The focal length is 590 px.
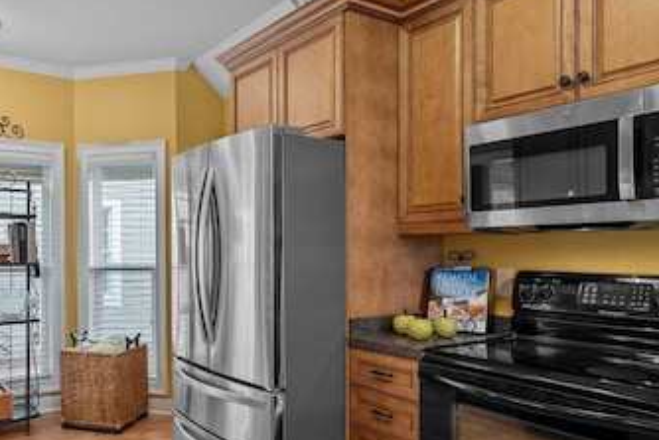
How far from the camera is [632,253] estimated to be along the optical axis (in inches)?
95.0

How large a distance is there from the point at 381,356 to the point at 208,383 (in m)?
0.84

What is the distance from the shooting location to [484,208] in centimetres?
244

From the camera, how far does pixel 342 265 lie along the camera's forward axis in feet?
8.56

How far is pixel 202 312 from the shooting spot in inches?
107

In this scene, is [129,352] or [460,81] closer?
[460,81]

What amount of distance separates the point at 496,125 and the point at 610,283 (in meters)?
0.72

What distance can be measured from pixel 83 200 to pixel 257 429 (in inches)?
106

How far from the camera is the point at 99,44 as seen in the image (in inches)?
157

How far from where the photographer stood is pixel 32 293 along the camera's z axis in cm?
405

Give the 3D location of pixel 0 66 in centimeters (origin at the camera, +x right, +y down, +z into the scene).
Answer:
(-244, -115, 404)

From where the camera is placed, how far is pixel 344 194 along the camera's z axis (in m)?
2.63

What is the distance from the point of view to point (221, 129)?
189 inches

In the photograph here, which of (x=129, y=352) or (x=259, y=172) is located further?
(x=129, y=352)

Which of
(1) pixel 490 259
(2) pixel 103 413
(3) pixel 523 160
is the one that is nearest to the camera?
(3) pixel 523 160

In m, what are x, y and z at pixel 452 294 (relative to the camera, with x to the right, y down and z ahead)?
(0.53, 0.35, 2.81)

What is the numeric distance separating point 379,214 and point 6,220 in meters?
2.88

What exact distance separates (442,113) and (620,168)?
2.58ft

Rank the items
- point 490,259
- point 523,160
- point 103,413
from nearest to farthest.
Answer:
point 523,160 → point 490,259 → point 103,413

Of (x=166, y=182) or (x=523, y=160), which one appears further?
(x=166, y=182)

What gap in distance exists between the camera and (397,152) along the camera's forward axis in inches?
110

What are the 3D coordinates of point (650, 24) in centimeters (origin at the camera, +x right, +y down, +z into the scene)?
(97, -60, 208)

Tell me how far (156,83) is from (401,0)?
2325mm
